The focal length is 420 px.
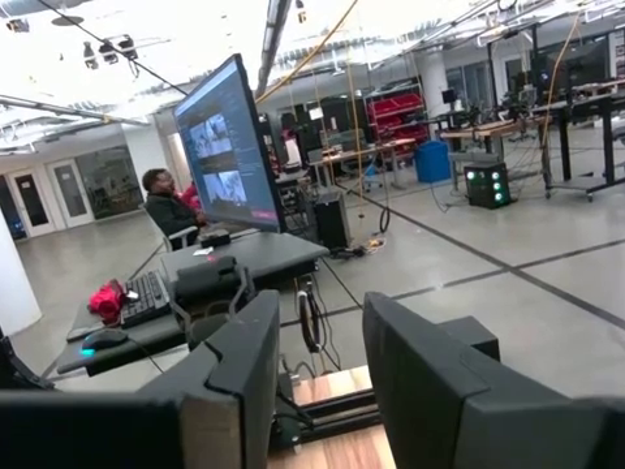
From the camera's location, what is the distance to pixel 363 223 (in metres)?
5.480

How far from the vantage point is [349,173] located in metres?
6.101

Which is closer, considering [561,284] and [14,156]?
[561,284]

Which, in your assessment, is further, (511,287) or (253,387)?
(511,287)

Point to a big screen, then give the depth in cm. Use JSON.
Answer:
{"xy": [223, 137], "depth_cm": 117.7}

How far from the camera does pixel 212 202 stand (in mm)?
1470

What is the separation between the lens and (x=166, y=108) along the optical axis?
16.646 ft

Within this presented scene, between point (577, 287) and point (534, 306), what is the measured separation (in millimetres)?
390

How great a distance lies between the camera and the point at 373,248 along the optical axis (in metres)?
4.564

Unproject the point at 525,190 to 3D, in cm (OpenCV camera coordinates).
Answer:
(265.3, -54.6, 549.2)

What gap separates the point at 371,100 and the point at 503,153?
1801 millimetres

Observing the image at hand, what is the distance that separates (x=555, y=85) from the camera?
464.0 centimetres

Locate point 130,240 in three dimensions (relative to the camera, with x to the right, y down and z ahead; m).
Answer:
(-2.277, 0.074, 5.124)

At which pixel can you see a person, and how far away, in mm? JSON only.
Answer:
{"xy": [173, 202], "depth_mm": 3327}

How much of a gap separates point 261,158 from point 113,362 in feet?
2.105

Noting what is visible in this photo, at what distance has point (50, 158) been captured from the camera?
4.987 metres

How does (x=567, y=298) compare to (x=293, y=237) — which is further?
(x=567, y=298)

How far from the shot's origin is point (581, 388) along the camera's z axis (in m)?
2.020

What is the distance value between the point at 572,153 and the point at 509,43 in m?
1.710
